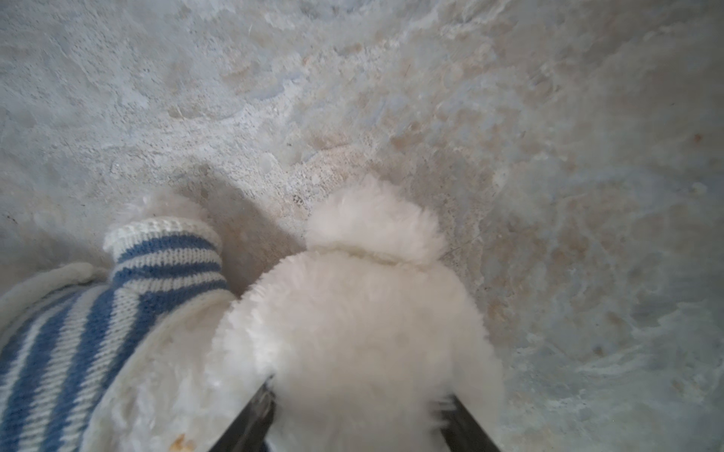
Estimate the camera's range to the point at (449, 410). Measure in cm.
7.2 cm
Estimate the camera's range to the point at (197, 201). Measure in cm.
15.5 cm
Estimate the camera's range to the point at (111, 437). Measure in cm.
9.0 cm
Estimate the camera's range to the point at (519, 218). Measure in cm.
13.0 cm
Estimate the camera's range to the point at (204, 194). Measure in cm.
15.3 cm
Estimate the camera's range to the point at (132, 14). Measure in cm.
14.4 cm
